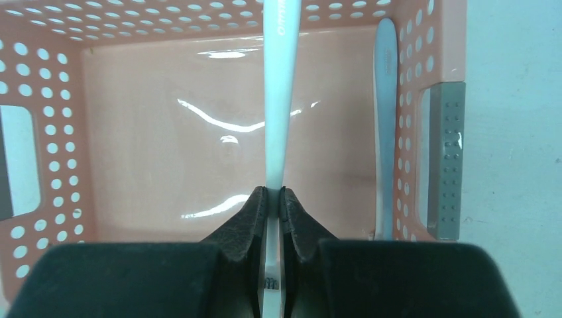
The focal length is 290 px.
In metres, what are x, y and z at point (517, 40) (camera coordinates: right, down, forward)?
(0.169, -0.084, 0.201)

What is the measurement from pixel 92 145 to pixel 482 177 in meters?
0.329

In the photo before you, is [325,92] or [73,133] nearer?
[325,92]

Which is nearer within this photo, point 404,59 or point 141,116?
point 404,59

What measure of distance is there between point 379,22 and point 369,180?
11.5 cm

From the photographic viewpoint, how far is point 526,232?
0.701 feet

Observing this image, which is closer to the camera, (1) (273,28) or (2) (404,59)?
(1) (273,28)

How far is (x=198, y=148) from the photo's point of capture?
0.807 feet

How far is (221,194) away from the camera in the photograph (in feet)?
0.810

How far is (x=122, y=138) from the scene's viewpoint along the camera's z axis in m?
0.256

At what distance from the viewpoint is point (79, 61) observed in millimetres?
251

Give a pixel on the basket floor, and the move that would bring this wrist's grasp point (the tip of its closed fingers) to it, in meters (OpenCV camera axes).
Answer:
(166, 132), offset (-0.095, -0.041, 0.100)

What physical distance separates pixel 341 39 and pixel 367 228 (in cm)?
14.7

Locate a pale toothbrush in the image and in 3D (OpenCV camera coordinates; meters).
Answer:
(277, 93), at (-0.001, -0.028, 0.124)

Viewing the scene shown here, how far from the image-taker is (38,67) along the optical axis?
0.218 metres

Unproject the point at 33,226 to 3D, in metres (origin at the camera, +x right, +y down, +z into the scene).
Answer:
(-0.186, 0.052, 0.215)

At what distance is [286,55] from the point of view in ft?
0.392

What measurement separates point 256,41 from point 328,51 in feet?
0.187

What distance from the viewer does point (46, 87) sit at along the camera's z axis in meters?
0.225
